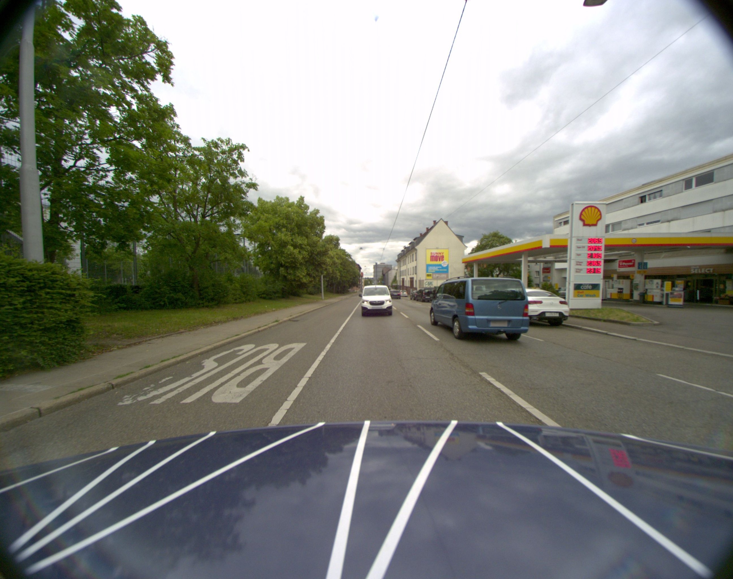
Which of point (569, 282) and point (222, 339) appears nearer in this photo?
point (222, 339)

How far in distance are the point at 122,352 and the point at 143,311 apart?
25.2 ft

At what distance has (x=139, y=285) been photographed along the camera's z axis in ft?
46.3

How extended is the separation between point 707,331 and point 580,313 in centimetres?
491

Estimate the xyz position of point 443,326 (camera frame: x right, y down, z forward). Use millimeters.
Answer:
(2667, 1206, 9033)

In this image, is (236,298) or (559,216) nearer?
(236,298)

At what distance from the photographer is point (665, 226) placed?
27033 mm

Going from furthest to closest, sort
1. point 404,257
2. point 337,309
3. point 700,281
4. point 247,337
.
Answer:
point 404,257, point 700,281, point 337,309, point 247,337

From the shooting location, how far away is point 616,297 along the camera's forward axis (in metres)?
23.1

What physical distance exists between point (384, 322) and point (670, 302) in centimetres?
2204

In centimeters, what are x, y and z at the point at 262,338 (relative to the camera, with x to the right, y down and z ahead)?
(-383, 167, 933)

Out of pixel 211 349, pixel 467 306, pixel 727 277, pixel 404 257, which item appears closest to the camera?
pixel 211 349

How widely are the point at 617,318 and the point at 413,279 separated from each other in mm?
50526

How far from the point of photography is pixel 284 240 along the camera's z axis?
24242mm

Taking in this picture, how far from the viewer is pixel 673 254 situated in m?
25.2

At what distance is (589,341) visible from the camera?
8915 mm

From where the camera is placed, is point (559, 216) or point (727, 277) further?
point (559, 216)

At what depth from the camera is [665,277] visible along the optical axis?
31053 mm

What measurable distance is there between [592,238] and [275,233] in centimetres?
2645

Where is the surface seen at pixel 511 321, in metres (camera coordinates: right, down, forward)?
(3.40, 0.69, 6.08)

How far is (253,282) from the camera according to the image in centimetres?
2107

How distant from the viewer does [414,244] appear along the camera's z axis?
65203mm

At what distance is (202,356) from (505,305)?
7762mm
